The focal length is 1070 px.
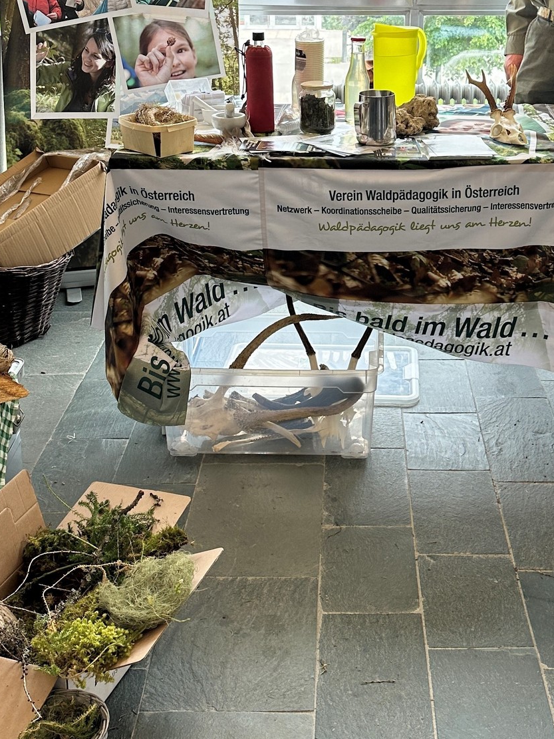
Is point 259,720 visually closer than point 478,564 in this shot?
Yes

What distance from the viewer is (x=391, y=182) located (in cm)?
235

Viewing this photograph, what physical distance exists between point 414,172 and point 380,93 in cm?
22

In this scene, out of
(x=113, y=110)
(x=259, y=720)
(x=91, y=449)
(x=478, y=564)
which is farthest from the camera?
(x=113, y=110)

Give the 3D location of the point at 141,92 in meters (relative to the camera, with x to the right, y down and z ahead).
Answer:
(-0.49, -0.99, 3.78)

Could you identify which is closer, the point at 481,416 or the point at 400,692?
the point at 400,692

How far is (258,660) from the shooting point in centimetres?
208

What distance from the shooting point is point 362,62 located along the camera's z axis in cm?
263

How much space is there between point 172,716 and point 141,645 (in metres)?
0.15

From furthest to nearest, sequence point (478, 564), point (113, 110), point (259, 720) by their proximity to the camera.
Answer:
1. point (113, 110)
2. point (478, 564)
3. point (259, 720)

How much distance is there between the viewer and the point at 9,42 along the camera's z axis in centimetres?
365

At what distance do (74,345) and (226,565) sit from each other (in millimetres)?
1362

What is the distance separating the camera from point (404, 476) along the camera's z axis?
268 cm

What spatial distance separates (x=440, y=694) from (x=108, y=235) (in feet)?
3.93

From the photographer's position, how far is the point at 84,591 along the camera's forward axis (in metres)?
2.03

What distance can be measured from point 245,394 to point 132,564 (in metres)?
0.84

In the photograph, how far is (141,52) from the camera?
3.75 m

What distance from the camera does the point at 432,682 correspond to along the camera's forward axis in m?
2.02

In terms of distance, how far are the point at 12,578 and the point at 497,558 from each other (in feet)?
3.29

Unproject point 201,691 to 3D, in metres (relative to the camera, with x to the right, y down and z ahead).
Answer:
(-0.13, 0.56, 2.02)

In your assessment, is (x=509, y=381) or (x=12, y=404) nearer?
(x=12, y=404)

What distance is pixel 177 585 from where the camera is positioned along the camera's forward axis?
1.99 m

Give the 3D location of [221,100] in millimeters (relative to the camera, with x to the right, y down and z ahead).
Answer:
(-147, -700, 2739)
